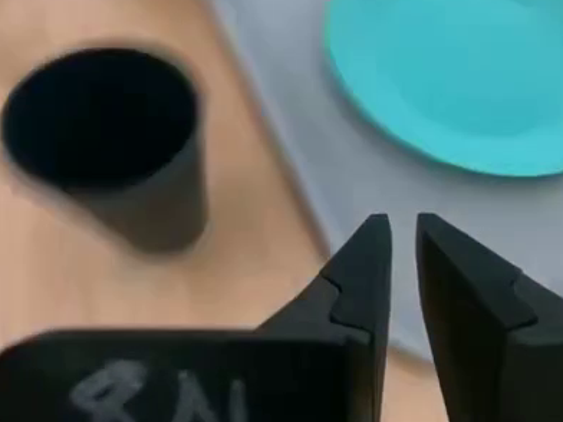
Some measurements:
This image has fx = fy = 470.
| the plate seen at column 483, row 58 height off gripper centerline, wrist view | 0.4 cm up |
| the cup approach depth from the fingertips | 14.0 cm |
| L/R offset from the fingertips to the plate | 10.2 cm right |
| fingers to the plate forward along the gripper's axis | 30.9 cm |
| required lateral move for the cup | Left |
